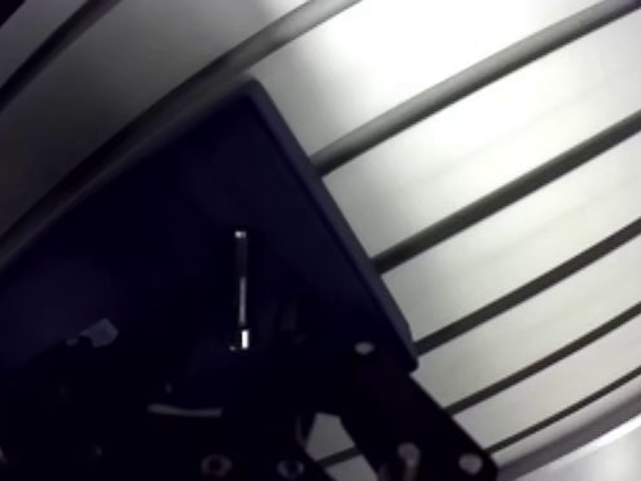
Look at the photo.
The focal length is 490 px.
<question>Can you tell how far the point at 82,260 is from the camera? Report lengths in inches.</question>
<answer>7.6</answer>
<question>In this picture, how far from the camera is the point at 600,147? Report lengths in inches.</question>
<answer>7.3</answer>
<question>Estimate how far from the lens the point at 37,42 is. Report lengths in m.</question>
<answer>0.159</answer>
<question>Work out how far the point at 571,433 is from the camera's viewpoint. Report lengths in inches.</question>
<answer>10.2</answer>
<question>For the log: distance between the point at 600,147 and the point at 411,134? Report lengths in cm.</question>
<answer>8.7</answer>
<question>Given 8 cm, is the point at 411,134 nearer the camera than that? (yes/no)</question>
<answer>No</answer>
